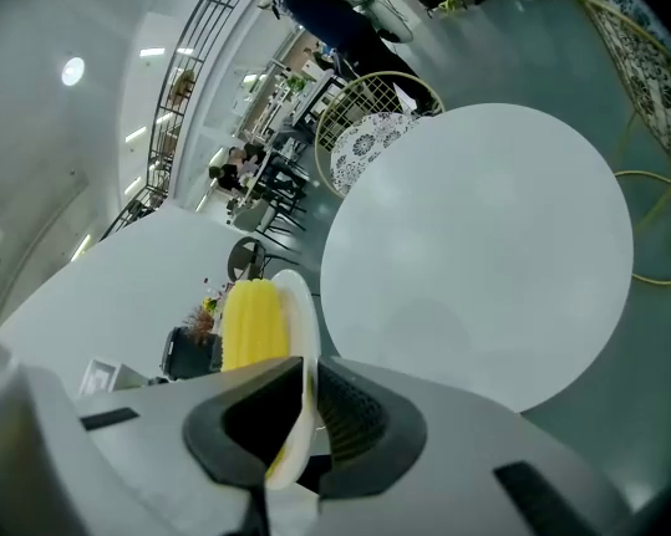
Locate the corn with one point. 249,325
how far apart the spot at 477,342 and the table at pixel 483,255 10.0cm
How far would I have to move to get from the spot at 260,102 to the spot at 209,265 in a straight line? 374.7cm
